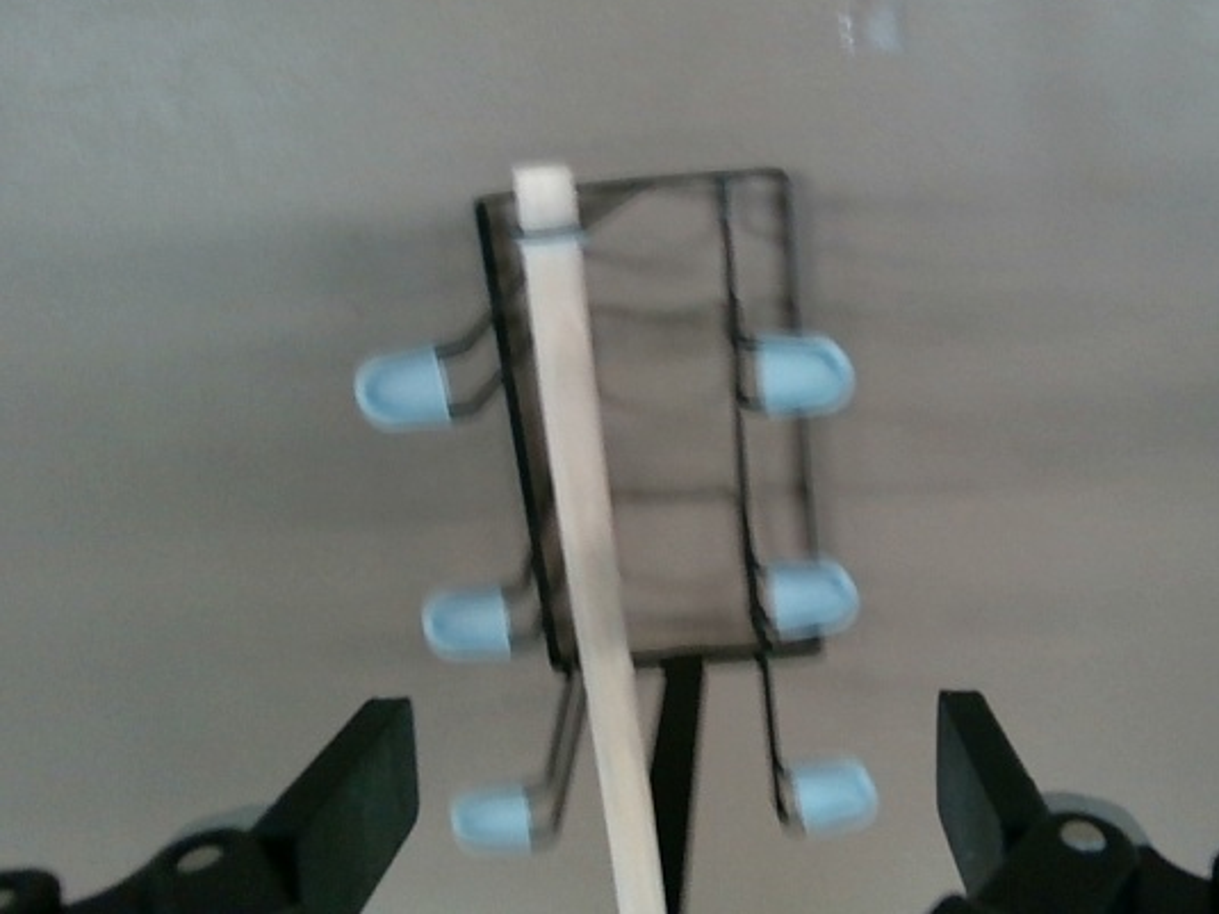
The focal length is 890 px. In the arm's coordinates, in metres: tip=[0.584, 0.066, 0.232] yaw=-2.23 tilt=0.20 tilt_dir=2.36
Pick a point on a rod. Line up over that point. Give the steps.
Rod: at (586, 550)
Going straight down, the gripper lands at: (724, 365)
Offset right in the image ≈ -0.027 m
Offset up in the image ≈ 0.004 m
Image right, in the arm's axes = (cos(yaw), sin(yaw)) = (cos(-2.23), sin(-2.23)) = (-0.612, -0.790)
Image up, in the arm's axes = (-sin(yaw), cos(yaw)) = (0.790, -0.612)
Move = offset right × image right + offset up × image up = -0.027 × (-0.612, -0.790) + 0.004 × (0.790, -0.612) = (0.020, 0.019) m
Goal = tip + move = (0.584, 0.066) + (0.020, 0.019) = (0.604, 0.085) m
Length of the move = √(0.020² + 0.019²) = 0.028 m
Already lined up (within 0.02 m)? 0.028 ≥ 0.02, so no
